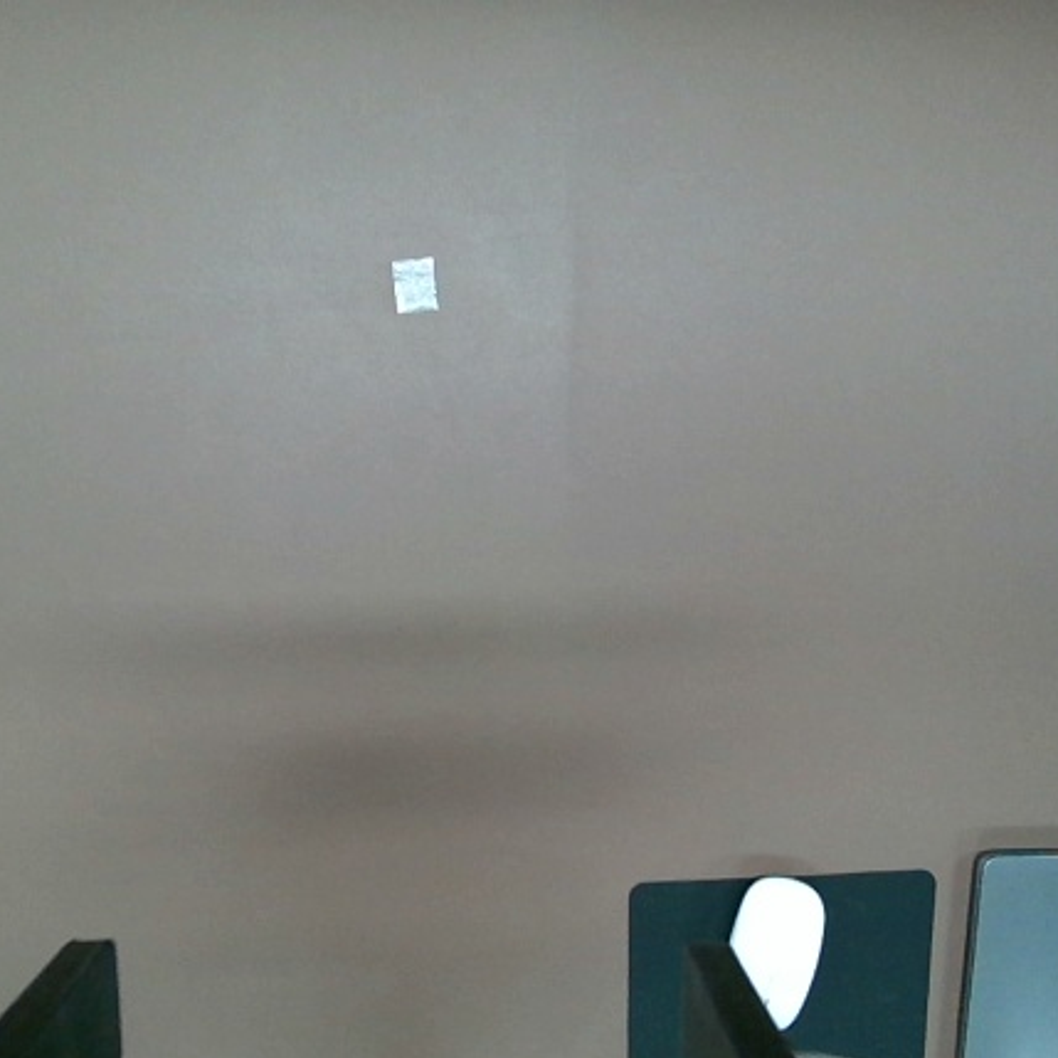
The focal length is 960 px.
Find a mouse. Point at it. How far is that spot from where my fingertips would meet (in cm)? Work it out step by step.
Where the fingertips would meet: pixel (401, 963), depth ≈ 16.4 cm
Mouse: pixel (780, 926), depth ≈ 62.3 cm
Ahead = object depth - fingertip depth = 62.3 - 16.4 = 45.9 cm
Right of the fingertips ≈ 21.9 cm
Down from the fingertips ≈ 14.9 cm
Total distance = √(ahead² + right² + down²) = √(45.9² + 21.9² + 14.9²) = 53.0 cm
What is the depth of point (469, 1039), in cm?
65.1
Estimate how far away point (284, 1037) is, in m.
0.647
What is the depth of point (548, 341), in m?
0.563
